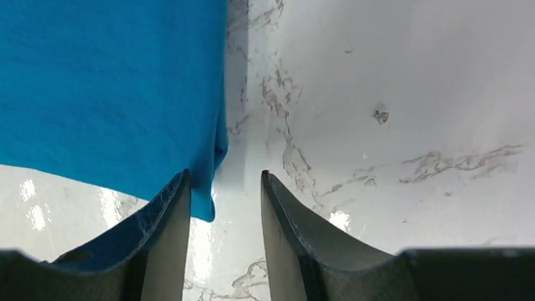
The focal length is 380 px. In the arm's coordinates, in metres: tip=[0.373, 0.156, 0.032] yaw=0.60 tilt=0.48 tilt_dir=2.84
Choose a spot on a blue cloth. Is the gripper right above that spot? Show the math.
Blue cloth: pixel (73, 9)
Spot straight below the gripper: (239, 156)
Gap right in the image ≈ -0.067 m
Gap up in the image ≈ 0.060 m
Image right, in the arm's axes = (cos(yaw), sin(yaw)) = (cos(0.60), sin(0.60)) = (0.825, 0.565)
Image up, in the arm's axes = (-sin(yaw), cos(yaw)) = (-0.565, 0.825)
Move = gap right * image right + gap up * image up = -0.067 * (0.825, 0.565) + 0.060 * (-0.565, 0.825) = (-0.089, 0.012) m
New position = tip + move = (0.373, 0.156) + (-0.089, 0.012) = (0.284, 0.168) m
Distance to move = sqrt((-0.089)^2 + 0.012^2) = 0.090 m
Lined up (within 0.02 m)? 0.090 >= 0.02, so no
